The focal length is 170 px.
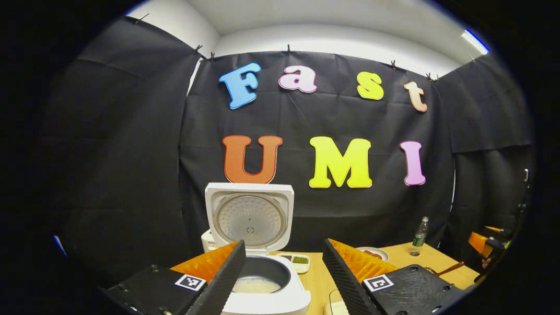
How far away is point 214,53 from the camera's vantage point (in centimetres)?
94.3

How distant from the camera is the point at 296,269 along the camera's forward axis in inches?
20.27

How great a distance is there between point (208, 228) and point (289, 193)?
66.6cm

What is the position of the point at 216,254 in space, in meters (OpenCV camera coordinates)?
(-0.052, 0.084, 0.102)

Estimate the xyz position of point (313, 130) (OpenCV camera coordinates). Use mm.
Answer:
(178, -163, 866)

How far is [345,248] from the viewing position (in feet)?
0.357

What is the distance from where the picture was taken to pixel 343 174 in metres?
0.824

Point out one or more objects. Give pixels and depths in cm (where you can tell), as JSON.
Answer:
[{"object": "dark inner pot", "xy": [258, 273], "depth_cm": 37.0}, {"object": "square cream container", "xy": [338, 313]}, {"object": "white rice cooker", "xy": [263, 298]}, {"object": "small divided dish", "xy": [298, 261], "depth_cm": 58.5}]

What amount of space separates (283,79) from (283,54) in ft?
0.864

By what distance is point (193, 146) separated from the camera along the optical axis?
2.728ft

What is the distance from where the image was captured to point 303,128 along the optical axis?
0.872 metres

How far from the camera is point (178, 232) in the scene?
0.703 m

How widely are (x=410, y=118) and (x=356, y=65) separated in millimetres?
542

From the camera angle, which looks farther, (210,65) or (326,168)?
(210,65)

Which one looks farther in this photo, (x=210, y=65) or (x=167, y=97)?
(x=210, y=65)

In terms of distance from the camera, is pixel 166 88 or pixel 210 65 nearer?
pixel 166 88

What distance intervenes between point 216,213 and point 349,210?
2.210 feet

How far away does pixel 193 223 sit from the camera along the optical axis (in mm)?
784
